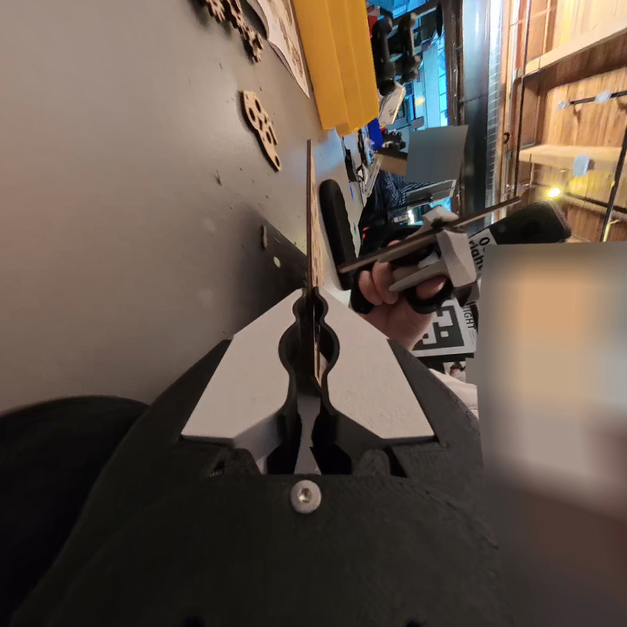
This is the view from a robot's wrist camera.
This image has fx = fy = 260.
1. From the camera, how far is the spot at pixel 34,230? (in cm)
It's about 7.5 cm away.
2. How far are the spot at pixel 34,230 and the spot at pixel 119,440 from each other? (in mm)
Estimated: 65 mm.
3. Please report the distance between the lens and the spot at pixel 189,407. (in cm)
Its depth is about 7.2 cm.
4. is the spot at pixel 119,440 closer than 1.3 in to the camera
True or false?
false
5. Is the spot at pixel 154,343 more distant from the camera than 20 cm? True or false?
false
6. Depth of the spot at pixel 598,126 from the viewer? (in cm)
Close to 345.1 cm.
